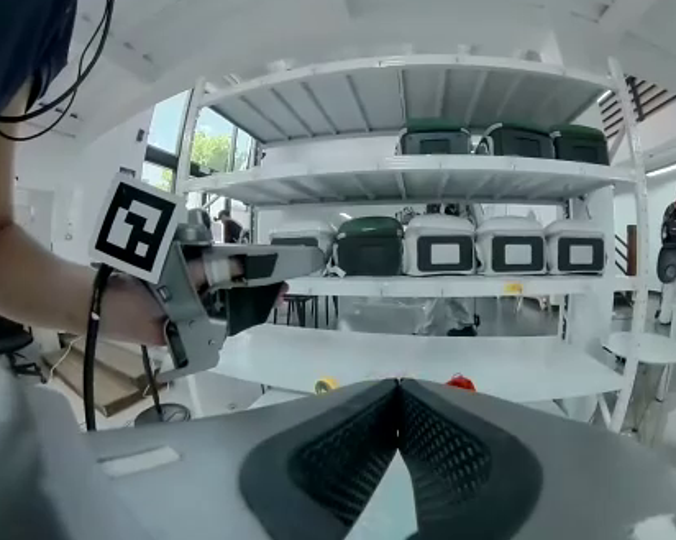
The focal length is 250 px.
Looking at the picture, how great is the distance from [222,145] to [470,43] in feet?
18.994

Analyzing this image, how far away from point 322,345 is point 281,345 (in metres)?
0.216

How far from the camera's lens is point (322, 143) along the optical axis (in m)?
1.460

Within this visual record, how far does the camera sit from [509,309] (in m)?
3.004

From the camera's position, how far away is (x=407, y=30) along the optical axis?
4.019 feet

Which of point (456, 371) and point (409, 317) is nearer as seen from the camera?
point (456, 371)

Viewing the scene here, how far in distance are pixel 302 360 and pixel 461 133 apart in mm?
1180

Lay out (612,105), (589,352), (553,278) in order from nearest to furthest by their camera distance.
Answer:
(553,278), (589,352), (612,105)

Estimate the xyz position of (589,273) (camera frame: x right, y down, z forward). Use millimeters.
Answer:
(1022, 25, 689)

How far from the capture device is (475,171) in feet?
2.291

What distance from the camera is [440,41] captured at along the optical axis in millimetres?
1201

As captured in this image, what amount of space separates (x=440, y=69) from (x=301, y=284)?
97.5 centimetres

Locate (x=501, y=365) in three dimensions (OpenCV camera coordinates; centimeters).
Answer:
(69.9, 43.9, 90.1)

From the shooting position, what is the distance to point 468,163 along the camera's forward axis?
680 millimetres

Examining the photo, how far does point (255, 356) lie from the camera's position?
3.866 ft

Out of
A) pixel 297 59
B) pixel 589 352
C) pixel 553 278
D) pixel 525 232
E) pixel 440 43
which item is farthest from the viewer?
pixel 297 59

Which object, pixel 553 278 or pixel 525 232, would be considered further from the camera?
pixel 525 232

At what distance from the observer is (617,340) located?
28.52 inches

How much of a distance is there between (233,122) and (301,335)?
127.1cm

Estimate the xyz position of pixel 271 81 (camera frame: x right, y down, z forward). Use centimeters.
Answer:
(-31.3, -76.4, 89.4)

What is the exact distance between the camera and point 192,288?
0.180 meters

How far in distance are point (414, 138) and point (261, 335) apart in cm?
130.1

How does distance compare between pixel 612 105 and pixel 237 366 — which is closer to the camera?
pixel 237 366
